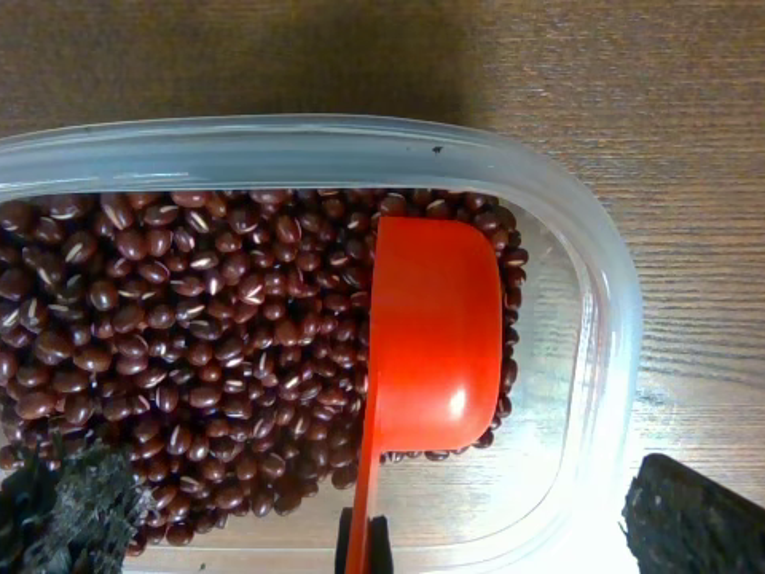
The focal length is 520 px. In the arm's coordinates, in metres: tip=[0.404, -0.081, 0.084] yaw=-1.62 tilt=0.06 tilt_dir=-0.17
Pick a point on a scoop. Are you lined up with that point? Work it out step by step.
Scoop: at (434, 324)
Spot straight below the gripper: (388, 409)
Offset right in the picture ≈ 0.009 m
Offset up in the picture ≈ 0.018 m
Picture right, in the arm's axes = (cos(yaw), sin(yaw)) = (cos(-1.62), sin(-1.62)) = (-0.049, -0.999)
Picture up, in the arm's axes = (-sin(yaw), cos(yaw)) = (0.999, -0.049)
Move = offset right * picture right + offset up * picture up = 0.009 * (-0.049, -0.999) + 0.018 * (0.999, -0.049) = (0.018, -0.010) m
New position = tip + move = (0.404, -0.081) + (0.018, -0.010) = (0.422, -0.091) m
Length of the move = sqrt(0.018^2 + (-0.010)^2) = 0.021 m
Lined up (within 0.02 m)? 0.021 >= 0.02, so no
